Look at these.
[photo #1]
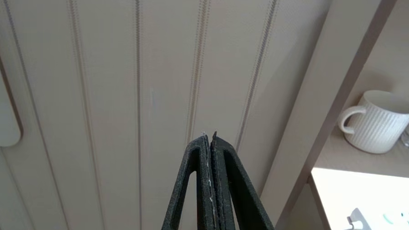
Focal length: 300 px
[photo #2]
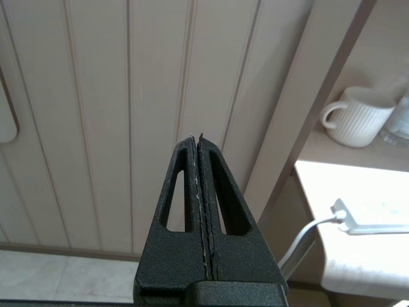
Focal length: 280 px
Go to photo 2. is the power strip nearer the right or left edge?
Right.

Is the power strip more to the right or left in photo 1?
Right.

